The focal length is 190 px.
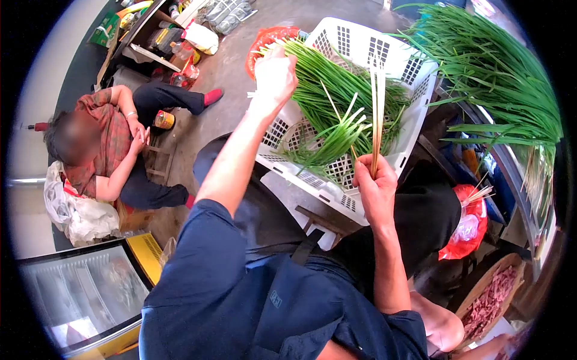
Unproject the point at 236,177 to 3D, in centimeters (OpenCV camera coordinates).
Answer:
(-8.5, -1.2, 30.3)

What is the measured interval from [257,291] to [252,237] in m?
0.18

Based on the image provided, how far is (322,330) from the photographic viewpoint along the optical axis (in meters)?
0.16

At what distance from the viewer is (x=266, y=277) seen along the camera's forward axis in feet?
0.86

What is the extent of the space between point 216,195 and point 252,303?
17.5 centimetres

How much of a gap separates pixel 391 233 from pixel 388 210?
0.04 metres

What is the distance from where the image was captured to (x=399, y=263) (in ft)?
0.86

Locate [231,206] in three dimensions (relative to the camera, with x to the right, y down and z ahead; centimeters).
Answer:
(-9.7, 3.8, 31.0)

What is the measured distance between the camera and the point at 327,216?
0.77 m

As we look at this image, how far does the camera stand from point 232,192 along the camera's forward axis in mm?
303

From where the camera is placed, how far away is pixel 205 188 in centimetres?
28.7

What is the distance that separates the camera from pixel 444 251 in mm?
426

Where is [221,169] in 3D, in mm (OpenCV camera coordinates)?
(-108, -25, 290)

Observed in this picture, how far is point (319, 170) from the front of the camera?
0.53 meters

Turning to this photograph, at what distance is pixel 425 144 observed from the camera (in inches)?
20.74

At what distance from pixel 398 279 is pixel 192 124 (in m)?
1.20

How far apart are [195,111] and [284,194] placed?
26.80 inches
